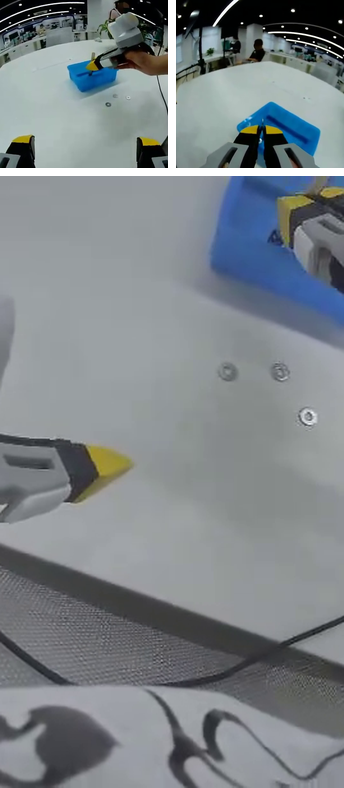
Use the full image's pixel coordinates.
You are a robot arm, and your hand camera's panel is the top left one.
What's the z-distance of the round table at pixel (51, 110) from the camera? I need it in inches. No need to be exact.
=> roughly 10 inches
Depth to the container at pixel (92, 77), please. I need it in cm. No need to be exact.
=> roughly 30 centimetres
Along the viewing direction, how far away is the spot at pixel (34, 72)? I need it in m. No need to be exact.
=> roughly 0.46 metres
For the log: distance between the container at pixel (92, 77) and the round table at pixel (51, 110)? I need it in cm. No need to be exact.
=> roughly 16 centimetres
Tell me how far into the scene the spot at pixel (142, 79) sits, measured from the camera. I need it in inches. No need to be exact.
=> roughly 14 inches
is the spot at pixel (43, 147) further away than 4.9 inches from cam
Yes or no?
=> yes
